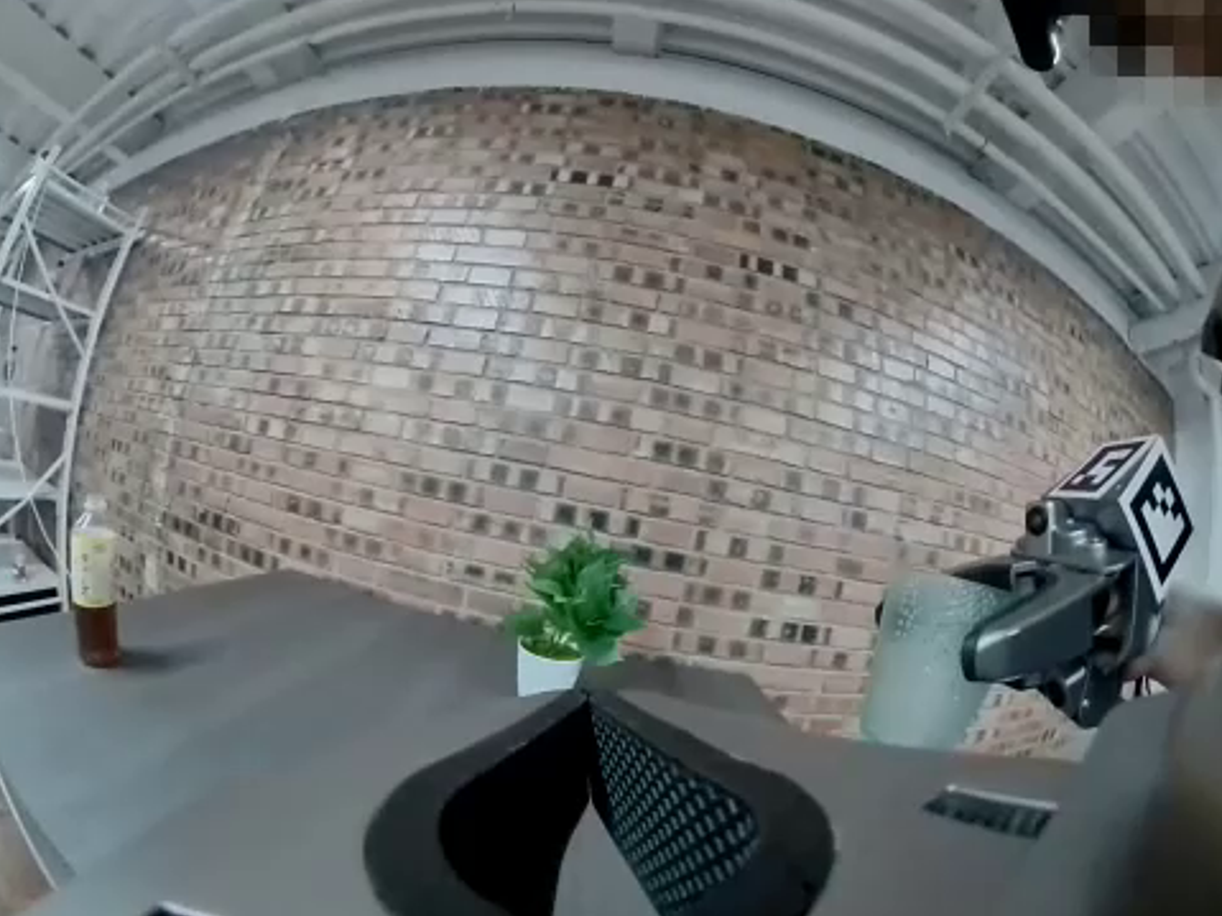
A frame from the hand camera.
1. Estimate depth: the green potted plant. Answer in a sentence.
It's about 20.2 in away.
